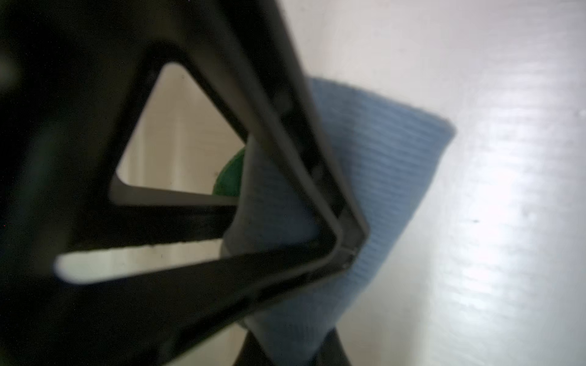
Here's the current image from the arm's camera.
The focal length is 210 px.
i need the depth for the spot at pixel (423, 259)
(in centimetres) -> 8.4 centimetres
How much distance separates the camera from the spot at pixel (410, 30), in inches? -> 3.1 inches
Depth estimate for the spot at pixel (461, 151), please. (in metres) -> 0.076 metres
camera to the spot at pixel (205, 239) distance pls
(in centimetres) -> 6.8 centimetres
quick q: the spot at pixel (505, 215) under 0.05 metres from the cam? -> no
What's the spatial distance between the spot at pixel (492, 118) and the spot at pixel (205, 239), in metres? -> 0.106 metres
